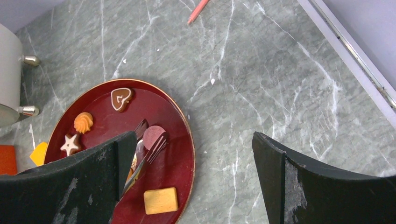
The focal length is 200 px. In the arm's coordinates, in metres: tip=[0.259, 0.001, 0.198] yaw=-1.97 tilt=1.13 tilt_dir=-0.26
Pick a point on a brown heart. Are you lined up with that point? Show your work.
Brown heart: at (121, 99)
Where the gripper would land if it went straight down: (231, 150)
Gap right in the image ≈ -0.200 m
Gap up in the image ≈ 0.096 m
Image right, in the arm's axes = (cos(yaw), sin(yaw)) = (cos(-1.97), sin(-1.97)) = (-0.389, -0.921)
Image up, in the arm's axes = (-sin(yaw), cos(yaw)) = (0.921, -0.389)
Move = gap right × image right + gap up × image up = -0.200 × (-0.389, -0.921) + 0.096 × (0.921, -0.389) = (0.166, 0.147) m
Goal = tip + move = (0.259, 0.001) + (0.166, 0.147) = (0.425, 0.148) m
Distance to move = √(0.166² + 0.147²) = 0.222 m
Lined up (within 0.02 m)? 0.222 ≥ 0.02, so no
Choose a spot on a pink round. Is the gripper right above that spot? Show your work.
Pink round: at (153, 136)
Where the gripper would land if it went straight down: (231, 150)
Gap right in the image ≈ -0.133 m
Gap up in the image ≈ 0.024 m
Image right, in the arm's axes = (cos(yaw), sin(yaw)) = (cos(-1.97), sin(-1.97)) = (-0.389, -0.921)
Image up, in the arm's axes = (-sin(yaw), cos(yaw)) = (0.921, -0.389)
Move = gap right × image right + gap up × image up = -0.133 × (-0.389, -0.921) + 0.024 × (0.921, -0.389) = (0.074, 0.113) m
Goal = tip + move = (0.259, 0.001) + (0.074, 0.113) = (0.333, 0.114) m
Distance to move = √(0.074² + 0.113²) = 0.135 m
Lined up (within 0.02 m)? 0.135 ≥ 0.02, so no
